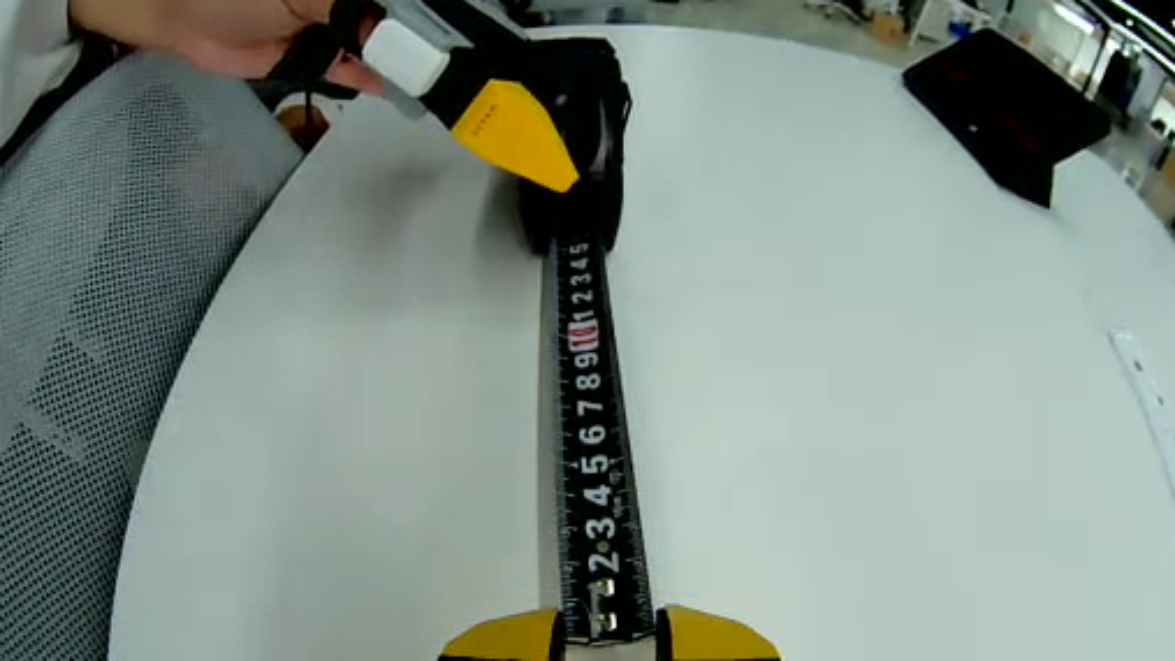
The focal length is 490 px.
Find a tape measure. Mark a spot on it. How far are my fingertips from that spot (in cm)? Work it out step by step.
Where the fingertips would meet: at (626, 589), depth ~ 12.5 cm
Tape measure: at (601, 546), depth ~ 12.0 cm
Forward = object depth - fingertip depth = 12.0 - 12.5 = -0.5 cm
Right of the fingertips ~ -0.7 cm
Down from the fingertips ~ -1.5 cm
Total distance = sqrt(forward**2 + right**2 + down**2) = sqrt((-0.5)**2 + (-0.7)**2 + (-1.5)**2) = 1.7 cm
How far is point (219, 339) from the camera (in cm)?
19.2
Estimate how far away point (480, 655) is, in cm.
7.8
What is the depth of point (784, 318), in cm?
20.6
